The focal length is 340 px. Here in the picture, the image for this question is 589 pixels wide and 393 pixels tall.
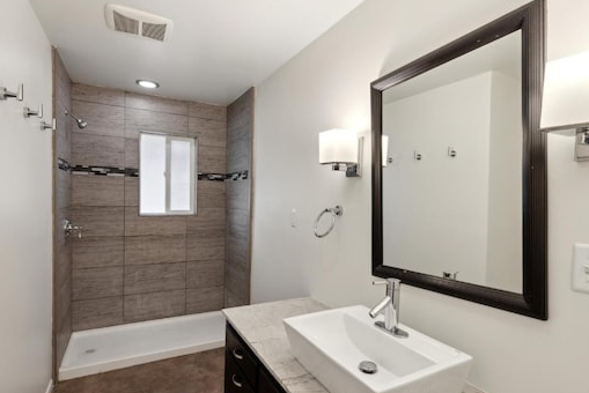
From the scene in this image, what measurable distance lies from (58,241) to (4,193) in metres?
1.22

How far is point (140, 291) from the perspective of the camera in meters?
3.48

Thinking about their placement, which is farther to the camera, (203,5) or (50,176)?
(50,176)

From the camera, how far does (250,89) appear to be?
3101mm

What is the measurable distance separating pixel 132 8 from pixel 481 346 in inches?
88.1

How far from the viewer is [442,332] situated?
48.8 inches

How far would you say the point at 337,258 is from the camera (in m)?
1.86

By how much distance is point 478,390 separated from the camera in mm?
1104

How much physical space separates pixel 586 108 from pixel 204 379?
9.30ft

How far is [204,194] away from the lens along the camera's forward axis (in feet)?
12.3

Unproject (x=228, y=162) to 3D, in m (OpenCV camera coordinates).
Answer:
(-0.73, -0.38, 3.76)

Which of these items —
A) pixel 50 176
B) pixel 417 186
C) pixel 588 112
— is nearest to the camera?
pixel 588 112

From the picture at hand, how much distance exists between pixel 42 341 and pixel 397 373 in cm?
217

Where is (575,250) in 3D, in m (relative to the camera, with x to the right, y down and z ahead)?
(0.74, 0.14, 0.88)

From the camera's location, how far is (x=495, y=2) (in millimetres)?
1083

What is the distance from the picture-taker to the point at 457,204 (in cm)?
122

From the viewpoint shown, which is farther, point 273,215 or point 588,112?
point 273,215

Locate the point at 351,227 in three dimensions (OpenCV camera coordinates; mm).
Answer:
(297, 160, 1758)

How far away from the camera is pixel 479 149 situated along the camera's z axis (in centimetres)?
114

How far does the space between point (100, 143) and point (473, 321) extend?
3.37 m

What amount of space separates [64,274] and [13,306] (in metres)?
1.32

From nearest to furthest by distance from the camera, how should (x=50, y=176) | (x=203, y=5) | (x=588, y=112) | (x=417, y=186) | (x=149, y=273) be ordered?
1. (x=588, y=112)
2. (x=417, y=186)
3. (x=203, y=5)
4. (x=50, y=176)
5. (x=149, y=273)

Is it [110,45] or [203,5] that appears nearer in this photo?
[203,5]
